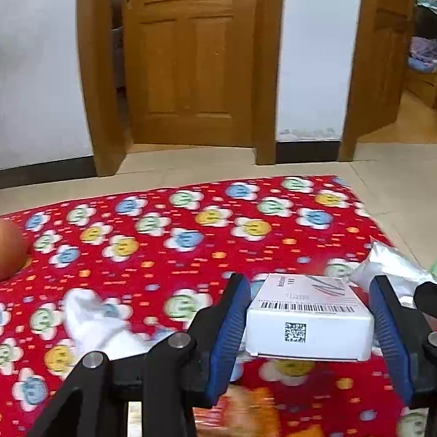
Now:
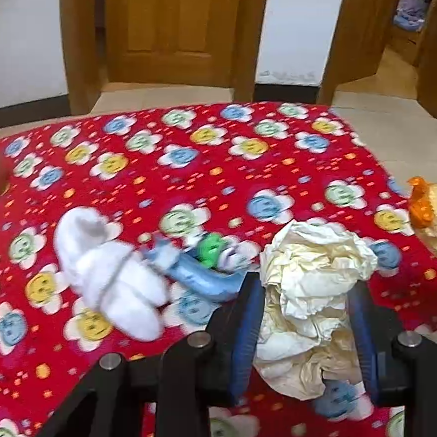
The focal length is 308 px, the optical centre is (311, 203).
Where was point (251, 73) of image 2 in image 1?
[271, 132]
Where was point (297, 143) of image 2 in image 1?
[300, 220]
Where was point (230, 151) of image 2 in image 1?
[233, 232]
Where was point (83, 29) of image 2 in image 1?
[103, 92]
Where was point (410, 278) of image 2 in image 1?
hidden
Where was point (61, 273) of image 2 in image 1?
[75, 347]
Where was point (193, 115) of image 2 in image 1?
[199, 195]
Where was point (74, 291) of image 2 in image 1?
hidden
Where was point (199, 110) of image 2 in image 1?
[206, 189]
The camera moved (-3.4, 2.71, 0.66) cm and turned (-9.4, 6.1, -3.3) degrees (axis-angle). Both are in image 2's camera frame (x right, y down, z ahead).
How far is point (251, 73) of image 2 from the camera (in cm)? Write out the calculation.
In image 1: (271, 132)
Lens distortion: too large to triangulate
Depth by eye ~ 140.3 cm
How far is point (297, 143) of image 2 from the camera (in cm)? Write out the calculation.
In image 1: (300, 220)
Lens distortion: small
Without the rotation = (300, 220) rotated by (9.4, -6.1, 3.3) degrees = (267, 168)
Disparity in x = 267 - 297 = -30 px
Pixels from centre = 267 - 311 = -44 px
Depth = (focal length * move right - pixels from centre * move ahead) / disparity = (308 * (-3.4) - (-44) * 0.66) / (-30) = (-1047.2 - (-29.04)) / (-30) = -1018.16 / (-30) = 33.9 cm
